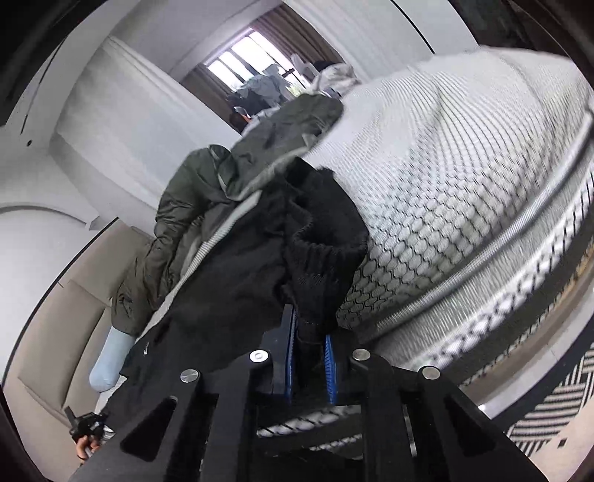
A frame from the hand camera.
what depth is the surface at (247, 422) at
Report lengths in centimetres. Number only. 4.7
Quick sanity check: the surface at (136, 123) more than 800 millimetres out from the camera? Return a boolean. True
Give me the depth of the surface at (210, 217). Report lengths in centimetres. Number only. 88.2
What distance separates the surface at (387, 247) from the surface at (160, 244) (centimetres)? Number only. 104.2
